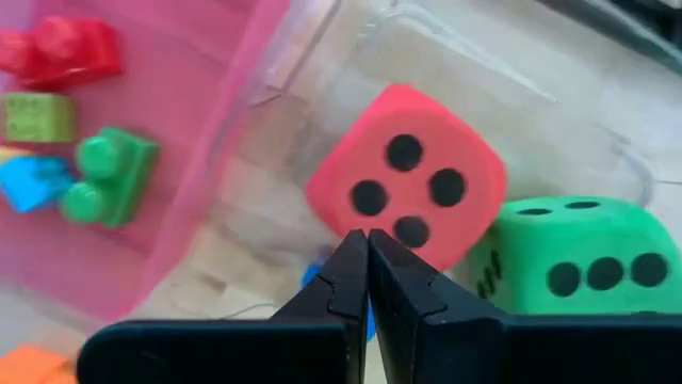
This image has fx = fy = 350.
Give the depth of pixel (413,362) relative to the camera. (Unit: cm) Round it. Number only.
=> 7
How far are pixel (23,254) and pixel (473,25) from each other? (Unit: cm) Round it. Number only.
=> 37
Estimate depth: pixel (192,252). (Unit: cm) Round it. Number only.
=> 26
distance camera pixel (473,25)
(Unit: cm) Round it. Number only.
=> 23
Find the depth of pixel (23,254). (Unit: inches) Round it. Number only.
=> 10
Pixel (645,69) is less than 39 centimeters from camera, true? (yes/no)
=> Yes.
